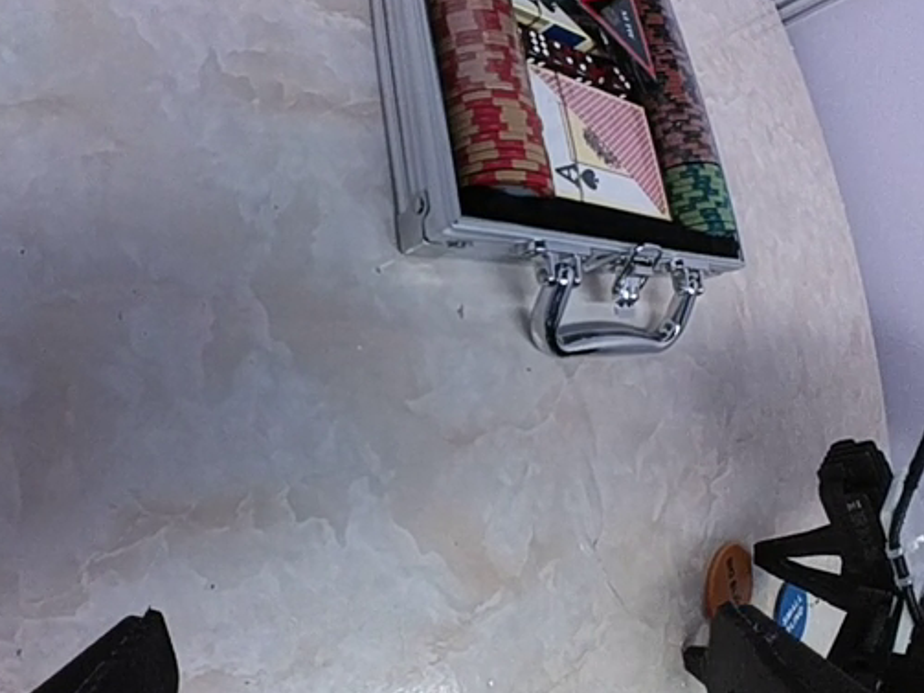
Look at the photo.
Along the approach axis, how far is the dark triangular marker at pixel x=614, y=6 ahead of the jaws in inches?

11.2 inches.

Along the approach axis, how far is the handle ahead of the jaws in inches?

7.1 inches.

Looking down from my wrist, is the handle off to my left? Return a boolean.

False

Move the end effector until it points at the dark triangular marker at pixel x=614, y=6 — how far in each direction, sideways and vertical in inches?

Right by 3.8 inches, up by 4.3 inches.

